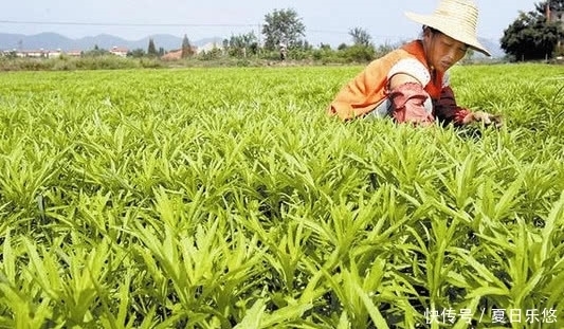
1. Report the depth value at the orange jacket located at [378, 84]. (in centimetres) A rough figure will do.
around 405 cm
